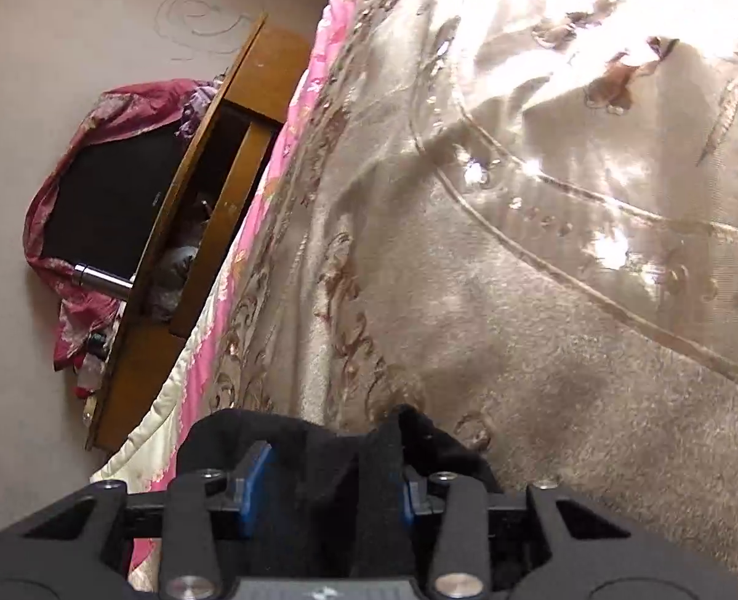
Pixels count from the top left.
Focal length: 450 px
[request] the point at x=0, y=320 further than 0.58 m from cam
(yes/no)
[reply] Yes.
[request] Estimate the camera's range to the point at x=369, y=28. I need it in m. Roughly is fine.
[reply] 0.49 m.
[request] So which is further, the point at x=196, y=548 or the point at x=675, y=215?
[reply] The point at x=675, y=215.
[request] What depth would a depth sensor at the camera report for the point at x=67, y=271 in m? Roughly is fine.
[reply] 1.26 m.
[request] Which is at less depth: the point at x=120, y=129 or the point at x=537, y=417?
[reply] The point at x=537, y=417.
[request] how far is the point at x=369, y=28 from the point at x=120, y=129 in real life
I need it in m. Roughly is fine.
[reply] 1.25 m.
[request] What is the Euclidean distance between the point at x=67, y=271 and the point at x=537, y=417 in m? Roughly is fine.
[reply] 1.53 m.
